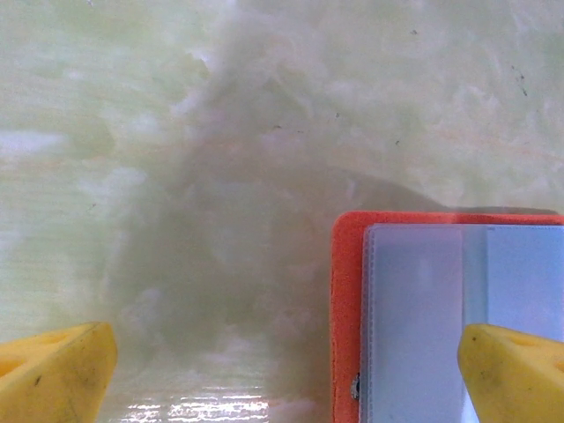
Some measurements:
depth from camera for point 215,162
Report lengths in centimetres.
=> Maybe 12 cm.
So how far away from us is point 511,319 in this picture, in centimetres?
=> Depth: 14 cm.
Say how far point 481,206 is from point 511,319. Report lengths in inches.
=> approx 2 in
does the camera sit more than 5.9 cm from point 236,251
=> yes
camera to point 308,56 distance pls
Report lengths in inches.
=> About 5 in from the camera.
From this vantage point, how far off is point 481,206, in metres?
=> Approximately 0.15 m.
